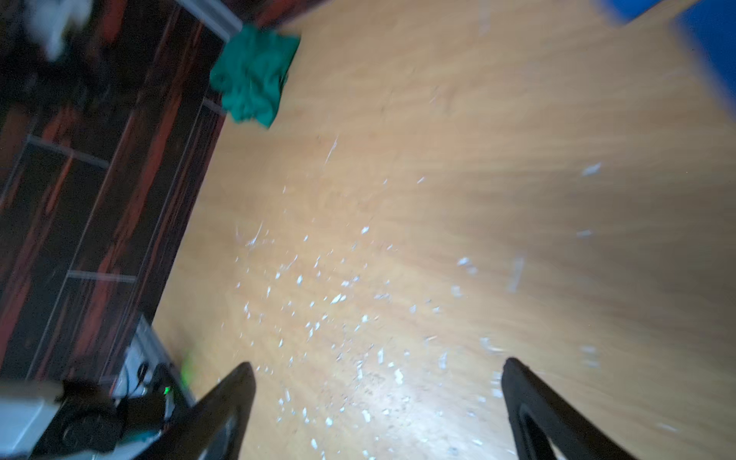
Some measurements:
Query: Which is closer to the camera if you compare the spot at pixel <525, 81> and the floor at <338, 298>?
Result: spot at pixel <525, 81>
